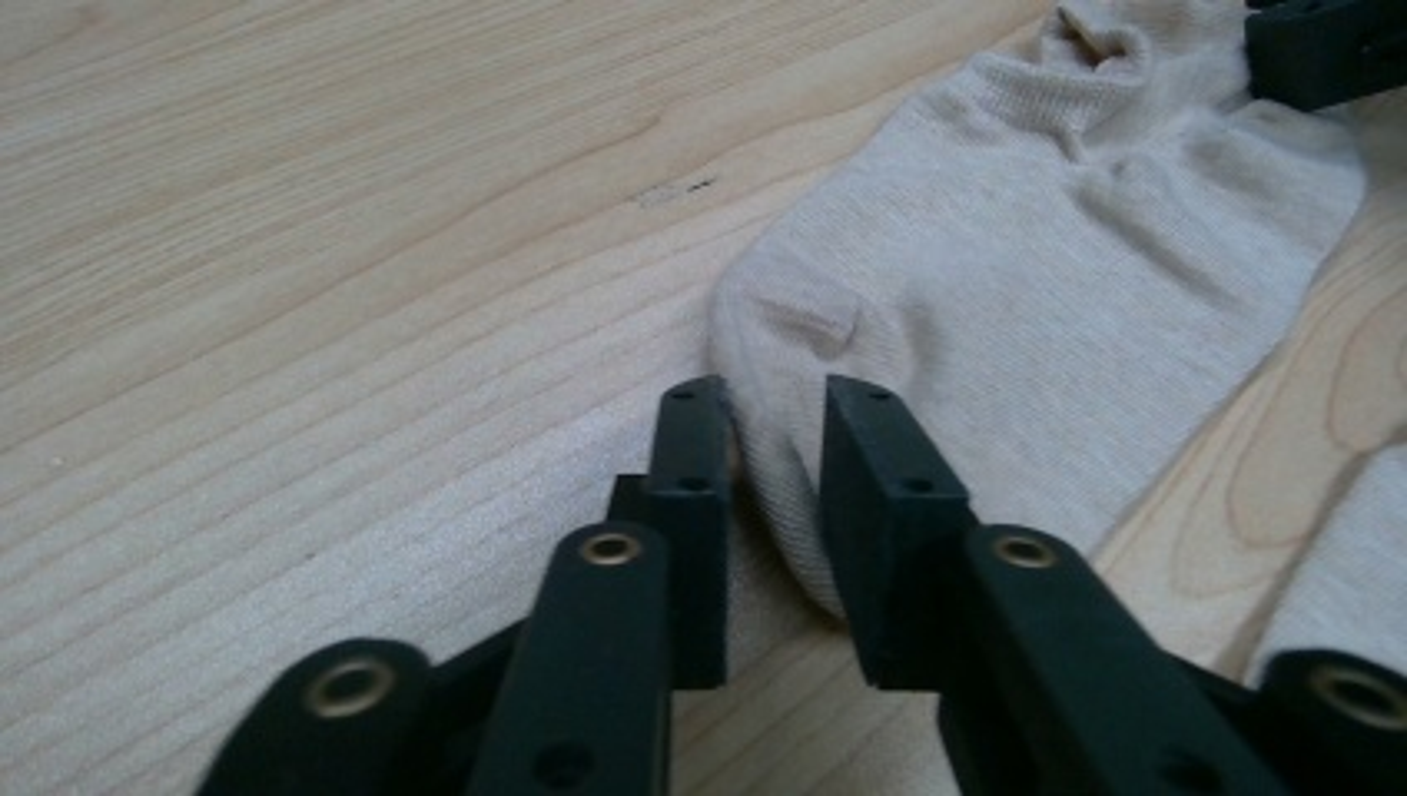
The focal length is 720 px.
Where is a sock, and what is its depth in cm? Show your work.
Location: (1046, 260)
Edges: (876, 138), (1172, 456)
Size in pixels = sqrt((1172 - 876)^2 + (456 - 138)^2) = 434 px
True size ≈ 8.4 cm
Distance = focal length * true size / size in pixels = 720 * 8.4 / 434 = 13.9 cm
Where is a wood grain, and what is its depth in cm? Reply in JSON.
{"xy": [379, 217], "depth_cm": 13.9}
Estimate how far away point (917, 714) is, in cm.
10.0
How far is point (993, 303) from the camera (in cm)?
12.1
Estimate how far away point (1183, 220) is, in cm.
13.4
